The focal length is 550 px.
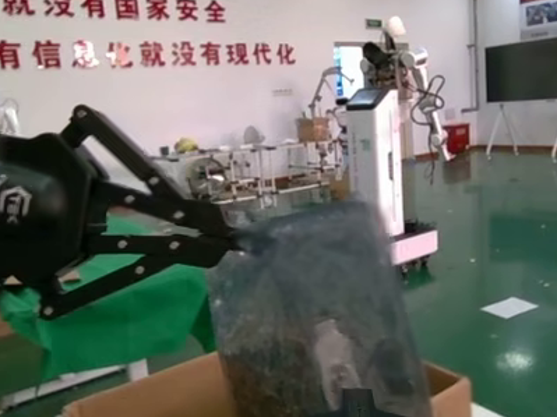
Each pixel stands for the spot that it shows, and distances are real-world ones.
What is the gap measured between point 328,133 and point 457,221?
194.9 cm

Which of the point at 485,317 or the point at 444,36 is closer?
the point at 485,317

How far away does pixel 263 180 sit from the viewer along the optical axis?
579.7 centimetres

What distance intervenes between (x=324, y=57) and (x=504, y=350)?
5.022m

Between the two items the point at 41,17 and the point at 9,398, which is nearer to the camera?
the point at 9,398

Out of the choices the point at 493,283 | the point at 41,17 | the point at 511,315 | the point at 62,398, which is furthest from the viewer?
the point at 41,17

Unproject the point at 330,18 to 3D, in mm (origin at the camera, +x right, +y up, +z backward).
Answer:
(636, 2325, -6636)

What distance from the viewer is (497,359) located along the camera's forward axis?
224.7 centimetres

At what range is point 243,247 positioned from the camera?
0.912ft

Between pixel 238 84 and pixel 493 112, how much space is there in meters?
3.718

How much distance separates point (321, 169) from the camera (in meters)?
5.795

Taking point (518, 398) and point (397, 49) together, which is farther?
point (397, 49)

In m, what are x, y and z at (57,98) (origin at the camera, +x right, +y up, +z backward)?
(-2.111, 1.063, -5.424)

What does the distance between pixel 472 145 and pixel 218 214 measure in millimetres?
8105

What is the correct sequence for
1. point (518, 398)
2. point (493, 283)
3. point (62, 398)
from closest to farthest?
1. point (518, 398)
2. point (62, 398)
3. point (493, 283)

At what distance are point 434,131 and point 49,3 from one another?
393.1cm

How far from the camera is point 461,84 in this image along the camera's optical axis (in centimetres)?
763.8

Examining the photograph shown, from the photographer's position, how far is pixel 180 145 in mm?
5731

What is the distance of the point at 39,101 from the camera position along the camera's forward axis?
535.6 cm

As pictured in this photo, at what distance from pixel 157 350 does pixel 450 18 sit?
7221 millimetres

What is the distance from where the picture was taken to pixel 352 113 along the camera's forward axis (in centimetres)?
335.5

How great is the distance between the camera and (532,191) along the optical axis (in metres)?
5.172

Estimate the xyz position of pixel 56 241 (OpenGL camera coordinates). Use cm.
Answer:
(-11.3, -1.7, -29.0)
